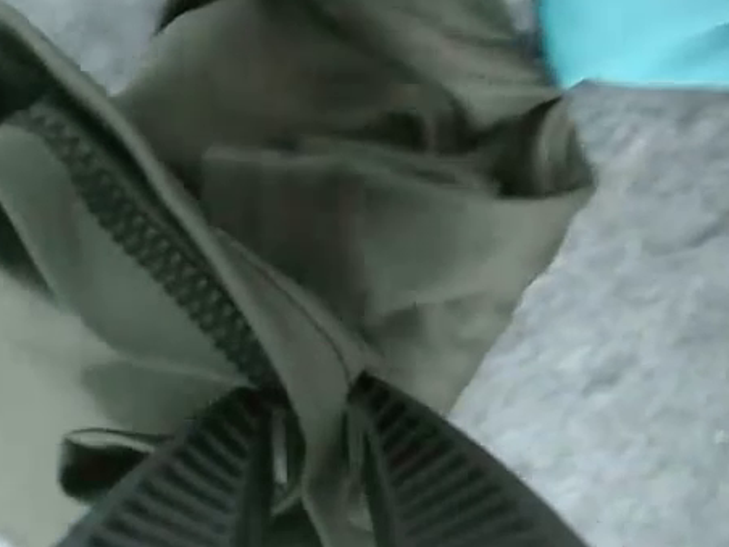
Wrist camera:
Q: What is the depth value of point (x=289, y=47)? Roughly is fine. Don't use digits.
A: six inches
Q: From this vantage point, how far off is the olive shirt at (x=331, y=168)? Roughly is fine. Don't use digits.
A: six inches
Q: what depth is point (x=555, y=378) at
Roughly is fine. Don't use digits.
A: eight inches
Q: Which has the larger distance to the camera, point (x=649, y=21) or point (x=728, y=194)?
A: point (x=728, y=194)
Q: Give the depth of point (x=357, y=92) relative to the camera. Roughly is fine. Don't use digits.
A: seven inches
